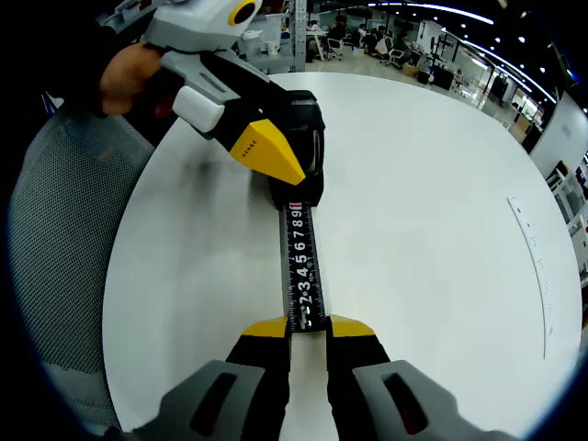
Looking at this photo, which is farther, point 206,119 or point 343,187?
point 343,187

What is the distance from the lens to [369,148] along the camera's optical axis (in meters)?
0.218

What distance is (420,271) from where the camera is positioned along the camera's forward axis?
0.140 meters

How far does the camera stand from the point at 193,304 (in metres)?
0.128

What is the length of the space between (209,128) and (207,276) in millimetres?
110

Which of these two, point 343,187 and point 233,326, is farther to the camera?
point 343,187

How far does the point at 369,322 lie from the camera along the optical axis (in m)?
0.123

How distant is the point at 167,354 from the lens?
0.104 metres

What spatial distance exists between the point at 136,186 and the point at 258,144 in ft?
0.734

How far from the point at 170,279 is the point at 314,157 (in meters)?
0.155

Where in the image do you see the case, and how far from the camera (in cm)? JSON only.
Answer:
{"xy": [299, 138], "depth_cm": 12.2}

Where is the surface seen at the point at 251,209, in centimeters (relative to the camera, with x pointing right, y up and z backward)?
(-4.5, 1.5, -17.2)

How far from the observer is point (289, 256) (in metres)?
0.137

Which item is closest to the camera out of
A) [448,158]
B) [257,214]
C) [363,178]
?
[257,214]

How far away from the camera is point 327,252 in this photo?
0.151 metres

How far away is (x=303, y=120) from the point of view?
0.387ft

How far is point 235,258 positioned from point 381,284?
117 millimetres

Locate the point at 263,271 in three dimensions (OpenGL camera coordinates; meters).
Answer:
(-0.029, -0.035, -0.143)
